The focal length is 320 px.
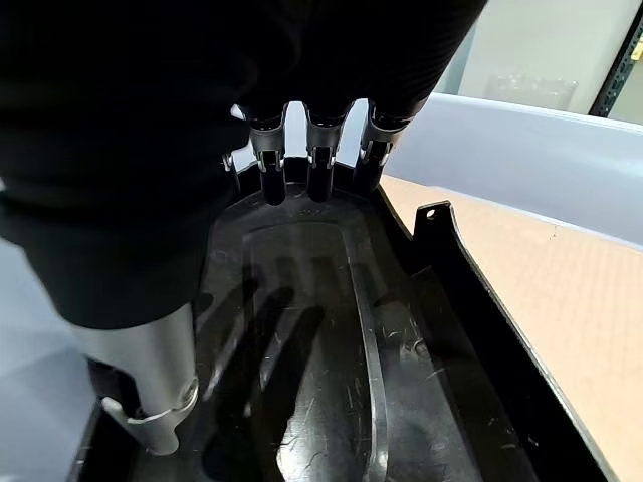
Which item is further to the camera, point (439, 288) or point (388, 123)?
point (439, 288)

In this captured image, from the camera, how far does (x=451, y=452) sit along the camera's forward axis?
0.383 ft

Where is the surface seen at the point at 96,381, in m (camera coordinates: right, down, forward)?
(-0.046, 0.027, 0.070)

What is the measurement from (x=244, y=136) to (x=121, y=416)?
70mm

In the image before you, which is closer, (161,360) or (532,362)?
(161,360)

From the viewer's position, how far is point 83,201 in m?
0.05

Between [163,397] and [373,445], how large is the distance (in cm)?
8.5

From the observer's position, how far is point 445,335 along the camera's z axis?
14.7 centimetres

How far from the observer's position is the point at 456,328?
5.76 inches

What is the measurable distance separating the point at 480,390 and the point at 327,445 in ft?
0.22

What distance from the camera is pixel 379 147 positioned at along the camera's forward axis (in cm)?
14.0

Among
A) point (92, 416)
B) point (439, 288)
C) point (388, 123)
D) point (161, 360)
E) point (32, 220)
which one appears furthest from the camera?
point (439, 288)

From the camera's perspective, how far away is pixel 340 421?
130 millimetres

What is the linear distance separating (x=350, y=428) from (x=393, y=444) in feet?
0.06

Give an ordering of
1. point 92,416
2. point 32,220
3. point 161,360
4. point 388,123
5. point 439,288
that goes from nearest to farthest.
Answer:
point 32,220 → point 161,360 → point 92,416 → point 388,123 → point 439,288

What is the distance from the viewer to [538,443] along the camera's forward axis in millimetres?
105

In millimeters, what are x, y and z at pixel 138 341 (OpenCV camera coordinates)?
(-35, 17, 65)

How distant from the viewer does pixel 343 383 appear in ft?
0.46

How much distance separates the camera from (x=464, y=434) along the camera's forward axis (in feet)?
0.40

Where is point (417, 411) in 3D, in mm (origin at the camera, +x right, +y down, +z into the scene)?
(44, 62, 128)

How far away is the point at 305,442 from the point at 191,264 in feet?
0.32

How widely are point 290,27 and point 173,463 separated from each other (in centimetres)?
14.1

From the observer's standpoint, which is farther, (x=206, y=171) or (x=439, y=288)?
(x=439, y=288)
